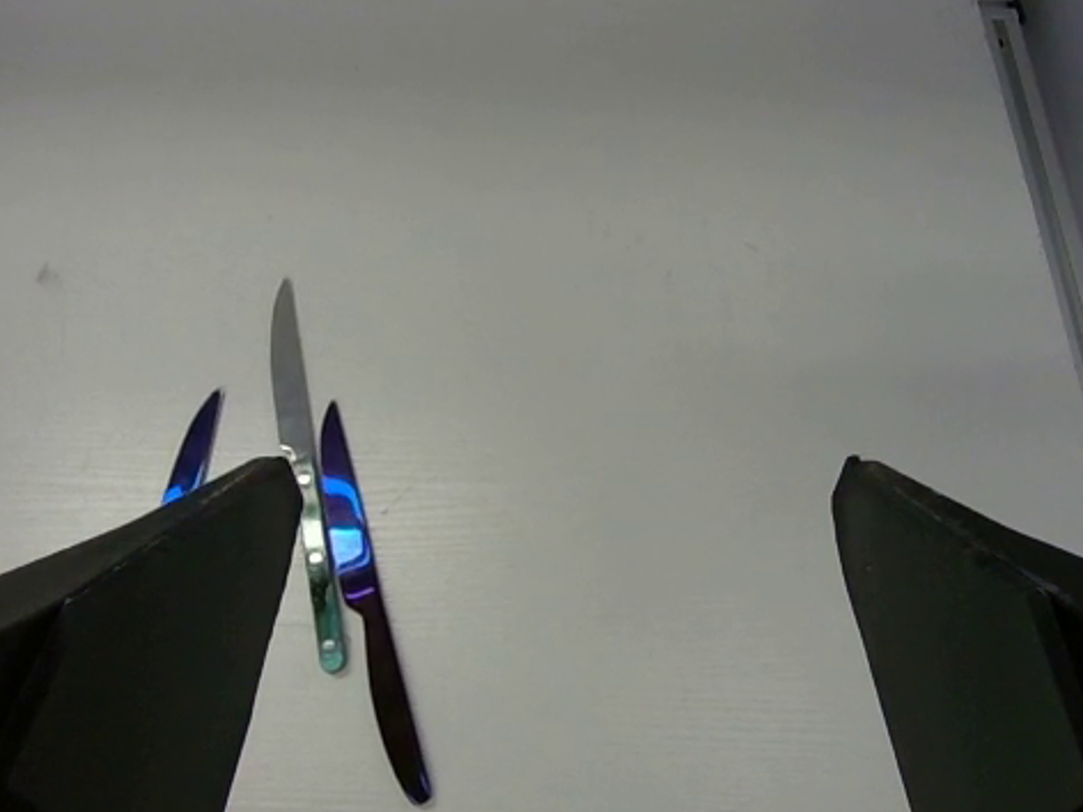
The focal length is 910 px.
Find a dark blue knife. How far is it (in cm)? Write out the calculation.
Pixel: (349, 540)
Opposite edges: (322, 426), (411, 799)
Apparent size = √((411 − 322)² + (799 − 426)²) = 383 px
Real size ≈ 19.6 cm
Distance from the camera = focal length × real size / apparent size = 910 × 19.6 / 383 = 46.6 cm
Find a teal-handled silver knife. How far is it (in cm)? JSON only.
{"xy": [287, 368], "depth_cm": 52.0}
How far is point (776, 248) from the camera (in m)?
0.546
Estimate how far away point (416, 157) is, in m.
0.585
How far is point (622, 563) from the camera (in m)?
0.467
